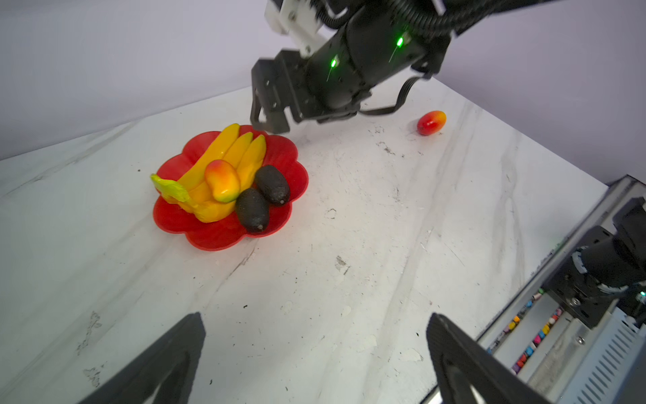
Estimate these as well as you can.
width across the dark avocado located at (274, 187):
4.5cm
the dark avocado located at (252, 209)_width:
5.2cm
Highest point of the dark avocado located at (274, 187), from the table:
5.8cm
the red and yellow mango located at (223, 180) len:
6.8cm
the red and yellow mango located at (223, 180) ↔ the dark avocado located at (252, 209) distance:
6.3cm
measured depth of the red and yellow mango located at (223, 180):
35.1cm
